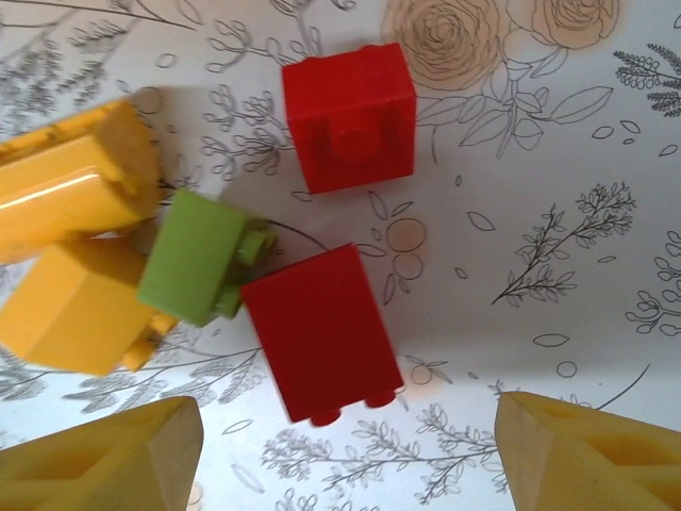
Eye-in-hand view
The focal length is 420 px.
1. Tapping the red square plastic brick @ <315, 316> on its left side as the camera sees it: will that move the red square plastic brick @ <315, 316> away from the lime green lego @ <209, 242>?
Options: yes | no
yes
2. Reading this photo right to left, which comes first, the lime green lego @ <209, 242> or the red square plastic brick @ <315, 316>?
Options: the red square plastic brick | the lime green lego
the red square plastic brick
